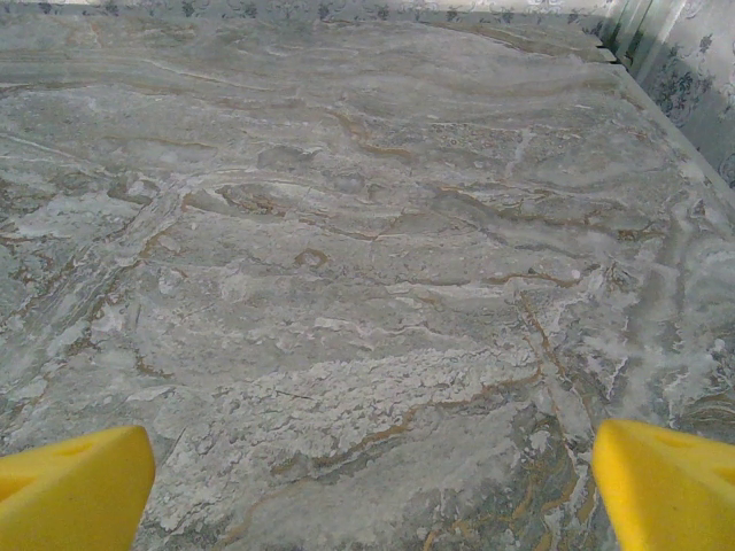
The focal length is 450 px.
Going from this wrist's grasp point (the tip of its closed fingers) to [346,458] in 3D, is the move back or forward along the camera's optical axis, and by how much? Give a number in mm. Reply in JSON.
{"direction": "forward", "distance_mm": 60}

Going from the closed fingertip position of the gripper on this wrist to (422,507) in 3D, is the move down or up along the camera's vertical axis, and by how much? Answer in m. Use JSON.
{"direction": "down", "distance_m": 0.040}

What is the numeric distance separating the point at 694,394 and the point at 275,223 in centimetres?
19.5

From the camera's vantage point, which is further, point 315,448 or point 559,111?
point 559,111

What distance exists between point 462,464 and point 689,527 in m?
0.091

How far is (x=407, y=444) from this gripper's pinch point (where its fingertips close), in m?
0.069

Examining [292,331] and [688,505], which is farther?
[292,331]

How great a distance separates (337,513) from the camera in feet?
0.468

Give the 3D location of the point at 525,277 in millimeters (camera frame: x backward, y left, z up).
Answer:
(-208, -73, -1)

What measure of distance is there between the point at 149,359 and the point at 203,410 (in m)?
0.032

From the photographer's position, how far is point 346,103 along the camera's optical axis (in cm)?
29.3

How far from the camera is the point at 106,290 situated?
192 millimetres

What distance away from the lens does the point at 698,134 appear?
36.4 cm

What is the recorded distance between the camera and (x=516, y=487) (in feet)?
0.492

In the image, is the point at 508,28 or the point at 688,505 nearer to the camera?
the point at 688,505

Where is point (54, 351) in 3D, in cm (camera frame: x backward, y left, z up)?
(-17.3, 12.2, -3.0)

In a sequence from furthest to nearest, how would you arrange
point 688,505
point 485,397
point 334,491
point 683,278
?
1. point 683,278
2. point 485,397
3. point 334,491
4. point 688,505

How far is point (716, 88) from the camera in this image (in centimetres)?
34.8

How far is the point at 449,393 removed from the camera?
170 millimetres

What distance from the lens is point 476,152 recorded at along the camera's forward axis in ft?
0.876

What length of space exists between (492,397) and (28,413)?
168mm

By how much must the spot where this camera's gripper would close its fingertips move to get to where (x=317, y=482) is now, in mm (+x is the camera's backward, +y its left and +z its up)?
(-55, 18, -33)

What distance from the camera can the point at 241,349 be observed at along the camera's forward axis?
0.582 feet

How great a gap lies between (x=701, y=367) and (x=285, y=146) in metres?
0.231

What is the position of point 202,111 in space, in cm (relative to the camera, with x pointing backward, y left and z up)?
(-28.0, 10.4, 10.3)

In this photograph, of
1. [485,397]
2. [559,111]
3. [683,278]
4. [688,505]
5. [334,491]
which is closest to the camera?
[688,505]
